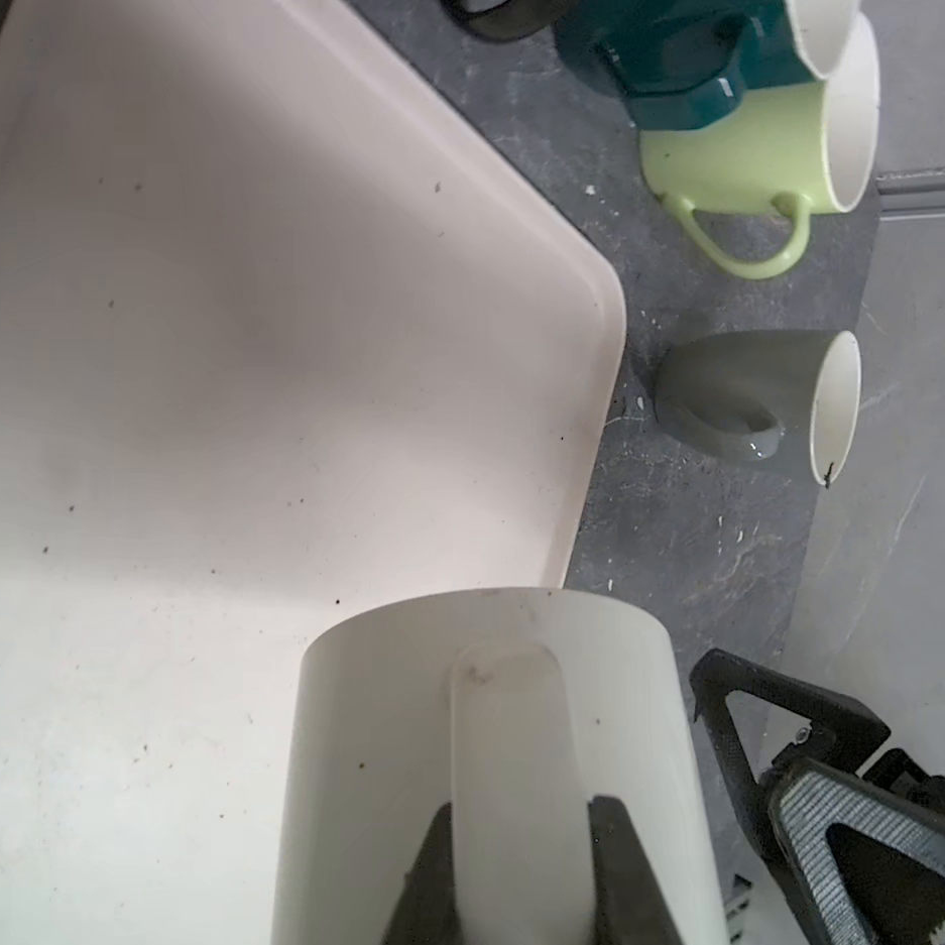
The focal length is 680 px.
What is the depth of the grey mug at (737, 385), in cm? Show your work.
Actual size ≈ 12.0 cm
Edge pixels: (659, 367), (856, 413)
Size in pixels = sqrt((856 - 659)^2 + (413 - 367)^2) = 202 px
Depth = focal length * actual size / size in pixels = 680 * 12.0 / 202 = 40.4 cm
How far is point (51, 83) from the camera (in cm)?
16.8
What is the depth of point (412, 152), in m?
0.255
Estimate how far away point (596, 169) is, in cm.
34.7
